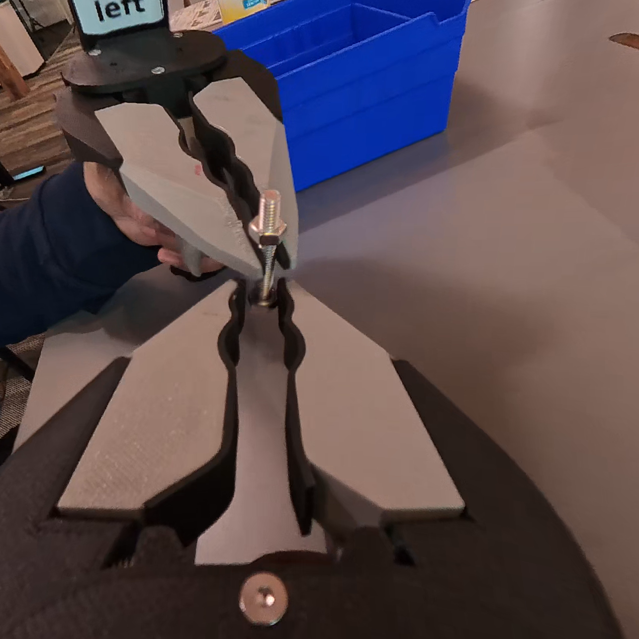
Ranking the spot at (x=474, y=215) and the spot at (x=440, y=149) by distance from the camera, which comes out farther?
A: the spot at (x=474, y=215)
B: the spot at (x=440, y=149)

B

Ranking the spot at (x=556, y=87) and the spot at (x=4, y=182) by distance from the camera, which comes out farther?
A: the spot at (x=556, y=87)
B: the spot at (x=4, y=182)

B

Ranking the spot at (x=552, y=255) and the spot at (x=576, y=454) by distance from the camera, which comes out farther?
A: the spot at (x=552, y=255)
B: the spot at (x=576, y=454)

A

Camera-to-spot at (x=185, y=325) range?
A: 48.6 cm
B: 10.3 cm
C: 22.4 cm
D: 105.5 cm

B

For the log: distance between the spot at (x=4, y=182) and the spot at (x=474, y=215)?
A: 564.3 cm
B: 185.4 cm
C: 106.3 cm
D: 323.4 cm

D

